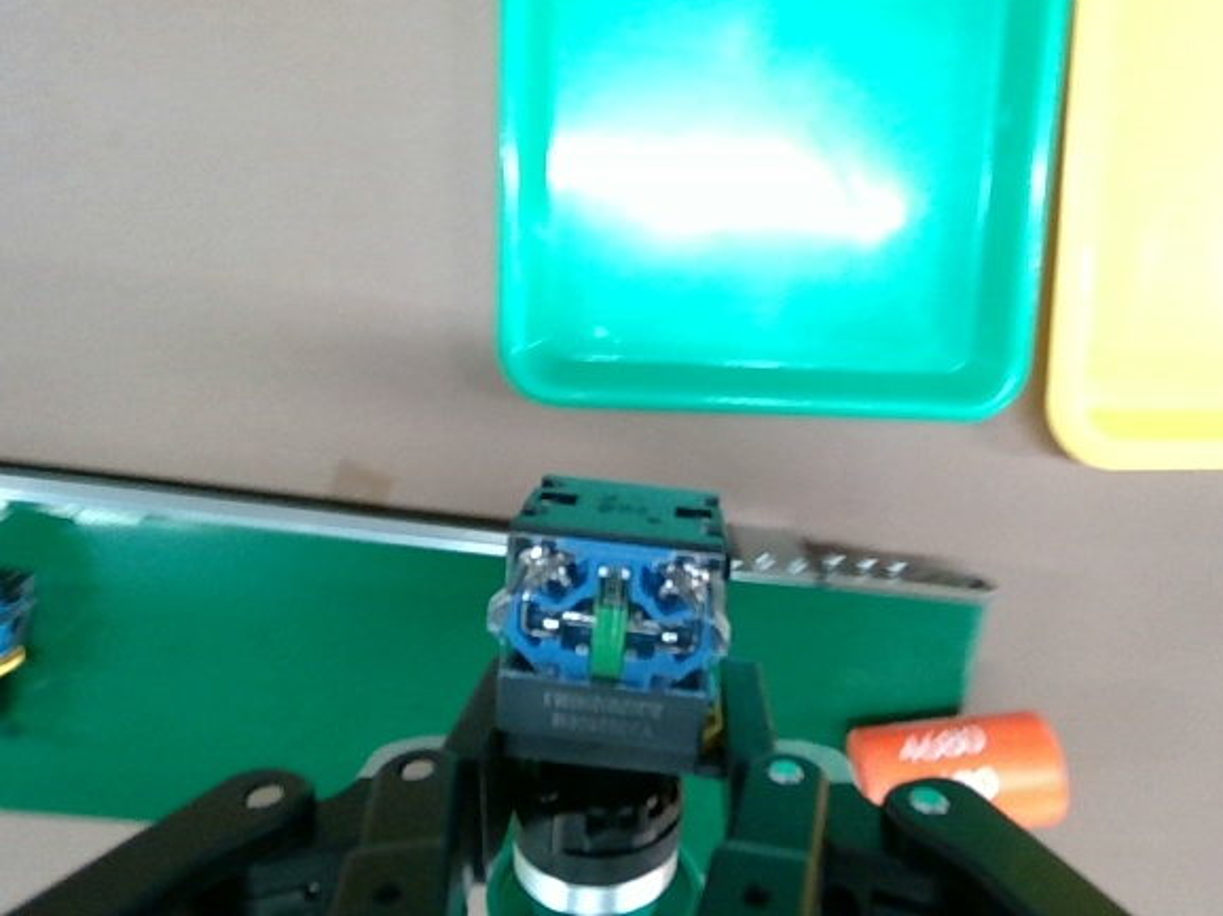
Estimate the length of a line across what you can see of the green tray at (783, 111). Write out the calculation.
True size: about 25.0 cm
Edge pixels: (503, 153), (1053, 160)
Apparent size = sqrt((1053 - 503)^2 + (160 - 153)^2) = 550 px
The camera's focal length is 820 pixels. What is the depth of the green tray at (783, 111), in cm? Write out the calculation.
Distance from the camera = focal length * true size / apparent size = 820 * 25.0 / 550 = 37.3 cm
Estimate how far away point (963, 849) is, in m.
0.099
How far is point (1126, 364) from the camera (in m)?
0.412
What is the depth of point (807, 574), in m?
0.362
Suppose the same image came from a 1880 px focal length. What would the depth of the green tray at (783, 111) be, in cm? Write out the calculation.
Distance from the camera = focal length * true size / apparent size = 1880 * 25.0 / 550 = 85.5 cm
